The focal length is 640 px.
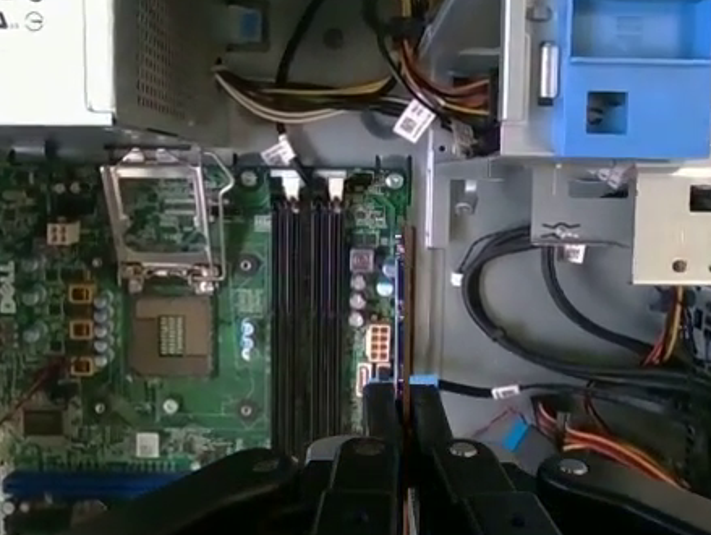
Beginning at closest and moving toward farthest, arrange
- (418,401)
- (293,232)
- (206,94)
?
(418,401) < (206,94) < (293,232)

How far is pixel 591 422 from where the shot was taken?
0.333m

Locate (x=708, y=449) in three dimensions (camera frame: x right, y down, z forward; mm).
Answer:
(163, 84, 298)

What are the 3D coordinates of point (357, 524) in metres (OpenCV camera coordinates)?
(0.000, 0.035, 0.091)

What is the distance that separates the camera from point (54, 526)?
336mm

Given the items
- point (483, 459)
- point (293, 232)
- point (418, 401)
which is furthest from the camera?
point (293, 232)

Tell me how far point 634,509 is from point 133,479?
0.292m

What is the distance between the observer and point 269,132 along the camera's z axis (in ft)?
1.042

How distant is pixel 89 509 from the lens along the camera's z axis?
1.096 feet

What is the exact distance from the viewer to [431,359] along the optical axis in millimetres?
342

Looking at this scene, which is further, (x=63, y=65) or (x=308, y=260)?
(x=308, y=260)

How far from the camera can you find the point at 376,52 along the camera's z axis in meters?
0.314

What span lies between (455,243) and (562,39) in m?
0.178

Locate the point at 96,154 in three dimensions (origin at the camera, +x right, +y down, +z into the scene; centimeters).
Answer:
(-13.0, -5.6, 31.7)

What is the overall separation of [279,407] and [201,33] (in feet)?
0.594

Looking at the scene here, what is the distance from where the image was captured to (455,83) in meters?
0.291

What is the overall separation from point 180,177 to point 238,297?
0.066 meters

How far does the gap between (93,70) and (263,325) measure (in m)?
0.177

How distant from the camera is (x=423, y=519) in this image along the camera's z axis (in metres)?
0.124

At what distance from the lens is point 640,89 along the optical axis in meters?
0.159

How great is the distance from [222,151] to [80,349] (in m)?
0.123

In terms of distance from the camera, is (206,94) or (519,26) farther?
(206,94)
